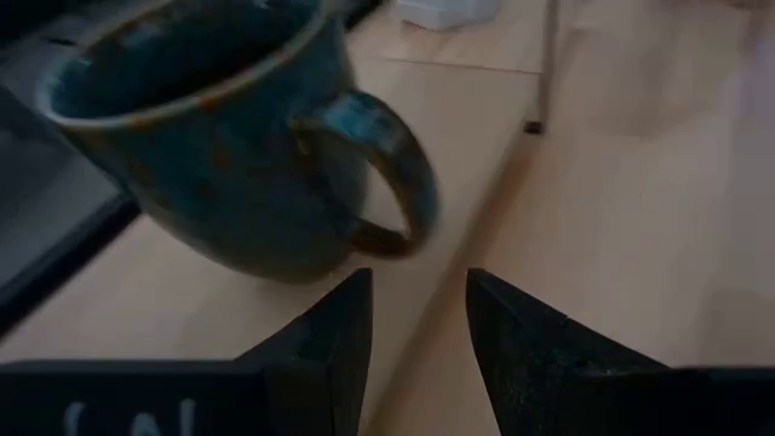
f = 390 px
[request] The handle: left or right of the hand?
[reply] Hmm, left.
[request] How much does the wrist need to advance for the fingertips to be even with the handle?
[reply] Roughly 0.7 centimeters ahead of the tips.
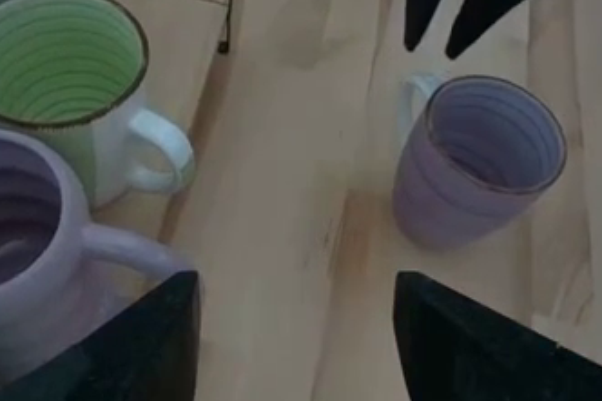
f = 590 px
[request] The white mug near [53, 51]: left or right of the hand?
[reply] Hmm, left.
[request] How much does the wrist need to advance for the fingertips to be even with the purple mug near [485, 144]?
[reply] Roughly 29.0 centimeters ahead of the tips.
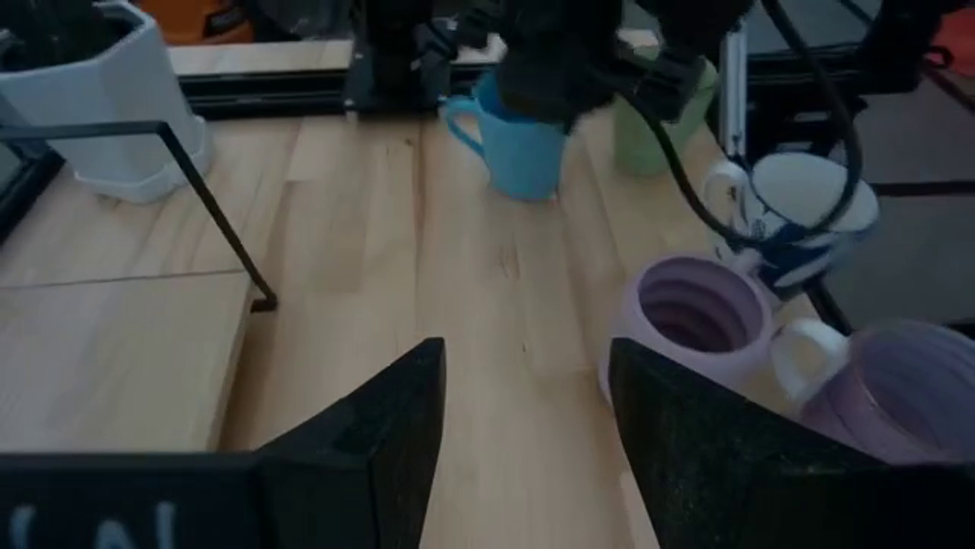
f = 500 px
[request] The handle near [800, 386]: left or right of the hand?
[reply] Hmm, right.
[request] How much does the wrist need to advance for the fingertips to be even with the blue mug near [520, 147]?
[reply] Roughly 35.5 centimeters ahead of the tips.
